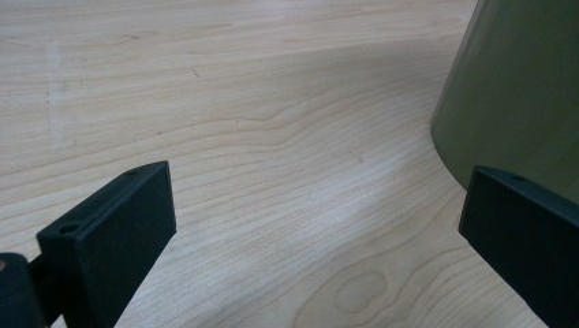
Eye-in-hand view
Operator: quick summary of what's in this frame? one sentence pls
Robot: Two black gripper fingers over a light wood-look surface, with part of a smooth olive-green curved object at the right edge.
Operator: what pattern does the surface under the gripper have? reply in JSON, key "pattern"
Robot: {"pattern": "wood grain"}
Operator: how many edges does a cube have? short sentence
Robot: A cube has 12 edges.
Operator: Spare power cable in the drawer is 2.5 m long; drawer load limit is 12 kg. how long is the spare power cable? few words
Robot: 2.5 m
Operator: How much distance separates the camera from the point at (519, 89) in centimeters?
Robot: 13.1 centimetres
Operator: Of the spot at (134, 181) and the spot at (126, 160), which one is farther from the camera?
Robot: the spot at (126, 160)
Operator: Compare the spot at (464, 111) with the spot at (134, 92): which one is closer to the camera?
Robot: the spot at (464, 111)
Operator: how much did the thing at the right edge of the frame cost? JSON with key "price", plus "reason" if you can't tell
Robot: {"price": null, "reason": "can't tell the price from a photo"}
